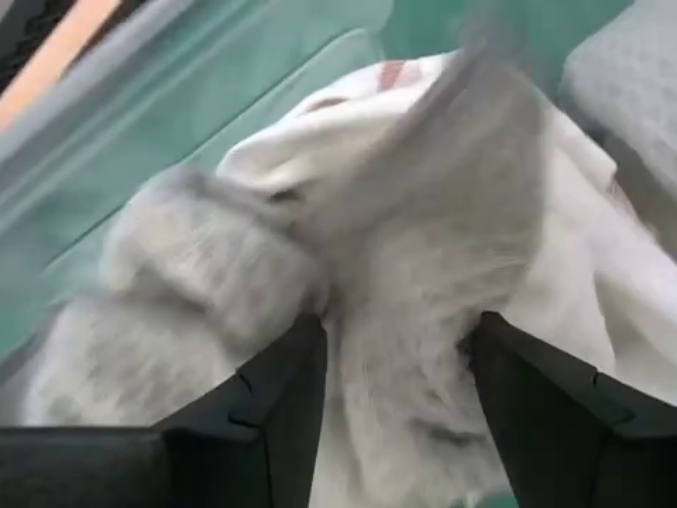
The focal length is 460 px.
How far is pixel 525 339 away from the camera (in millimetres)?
88

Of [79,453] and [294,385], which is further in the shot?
[294,385]

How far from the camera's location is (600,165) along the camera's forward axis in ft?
0.379

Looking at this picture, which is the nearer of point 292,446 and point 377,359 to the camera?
point 292,446

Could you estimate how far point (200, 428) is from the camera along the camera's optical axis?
0.189ft

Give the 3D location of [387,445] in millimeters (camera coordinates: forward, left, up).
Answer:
(108, -12, -45)

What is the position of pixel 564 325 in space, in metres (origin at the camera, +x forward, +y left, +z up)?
(0.107, -0.054, -0.017)

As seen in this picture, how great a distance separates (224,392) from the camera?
2.68 inches

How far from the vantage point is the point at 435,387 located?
0.103m

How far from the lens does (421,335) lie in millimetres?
105

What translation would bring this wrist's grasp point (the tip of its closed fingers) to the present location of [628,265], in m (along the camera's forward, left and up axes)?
(0.000, -0.057, 0.017)

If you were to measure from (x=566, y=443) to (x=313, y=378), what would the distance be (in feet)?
0.142

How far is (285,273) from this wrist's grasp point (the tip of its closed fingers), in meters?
0.031

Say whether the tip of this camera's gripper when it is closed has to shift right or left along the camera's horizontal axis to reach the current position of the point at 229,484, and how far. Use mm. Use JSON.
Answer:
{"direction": "left", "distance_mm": 26}

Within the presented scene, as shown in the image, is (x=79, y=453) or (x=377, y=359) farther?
(x=377, y=359)

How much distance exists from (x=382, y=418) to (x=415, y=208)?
0.051 meters

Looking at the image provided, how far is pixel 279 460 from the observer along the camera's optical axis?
6.6cm

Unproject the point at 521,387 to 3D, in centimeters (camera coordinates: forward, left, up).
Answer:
(7.8, -3.2, -2.3)

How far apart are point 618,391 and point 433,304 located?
4.5 centimetres

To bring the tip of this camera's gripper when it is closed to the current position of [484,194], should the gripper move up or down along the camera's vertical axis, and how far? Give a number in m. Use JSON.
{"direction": "up", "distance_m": 0.035}

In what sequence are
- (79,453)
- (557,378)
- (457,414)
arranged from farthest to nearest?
(457,414)
(557,378)
(79,453)

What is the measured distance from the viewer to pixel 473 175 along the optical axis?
0.364 feet

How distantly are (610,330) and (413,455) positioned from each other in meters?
0.059

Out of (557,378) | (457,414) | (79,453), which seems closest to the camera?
(79,453)

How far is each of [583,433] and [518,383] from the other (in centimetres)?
1.9

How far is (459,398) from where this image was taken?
104 millimetres

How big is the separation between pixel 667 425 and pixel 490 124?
7.7 centimetres
